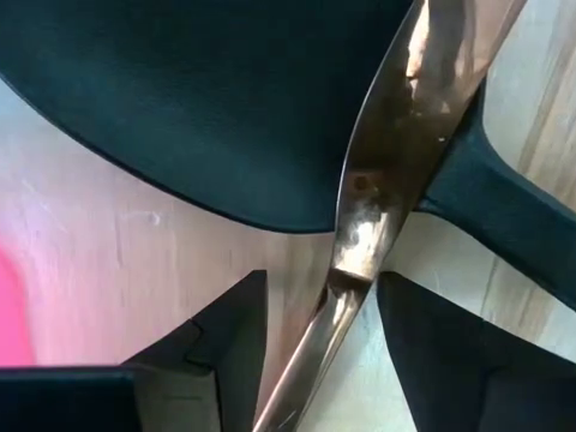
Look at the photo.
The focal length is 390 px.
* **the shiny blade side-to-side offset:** Right: 1.8 centimetres
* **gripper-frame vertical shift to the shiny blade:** Up: 6.3 centimetres
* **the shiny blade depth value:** 6.7 centimetres
